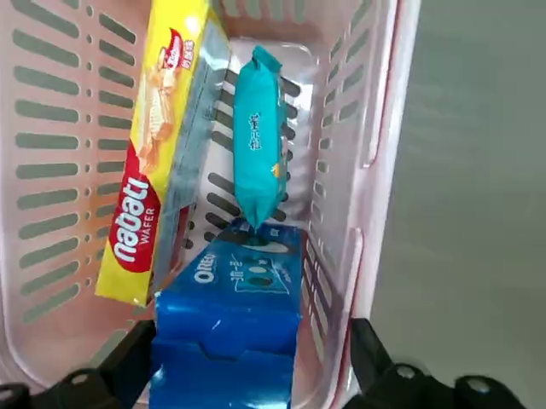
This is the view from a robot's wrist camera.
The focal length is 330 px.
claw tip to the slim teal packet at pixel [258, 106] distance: 150 mm
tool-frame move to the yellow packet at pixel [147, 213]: left: 71 mm, up: 44 mm, forward: 55 mm
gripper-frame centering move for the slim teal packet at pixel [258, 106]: left: 3 mm, up: 116 mm
